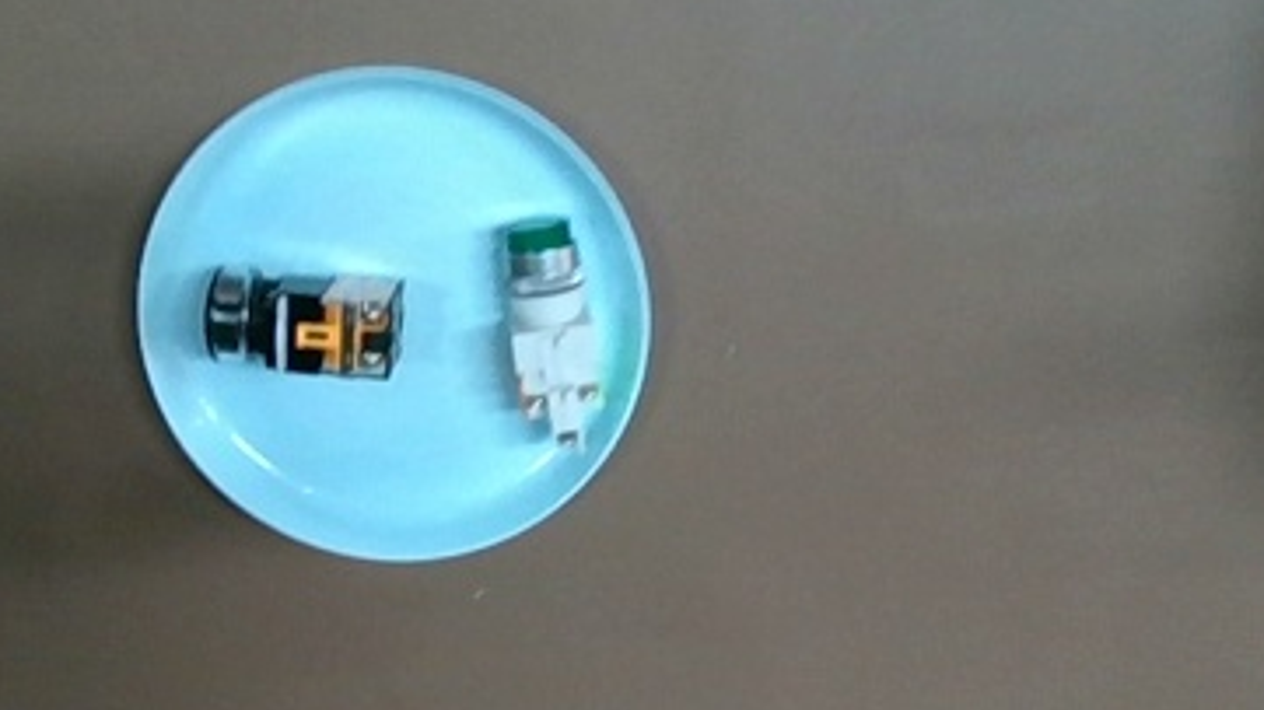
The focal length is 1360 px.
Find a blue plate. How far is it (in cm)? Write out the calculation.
Position in the image: (358, 173)
Opposite edges: (138, 313), (649, 313)
Apparent size = 649 - 138 = 511 px
True size ~ 18.6 cm
Depth = focal length * true size / apparent size = 1360 * 18.6 / 511 = 49.5 cm
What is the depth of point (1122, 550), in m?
0.547
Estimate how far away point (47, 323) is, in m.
0.509
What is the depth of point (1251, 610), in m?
0.557
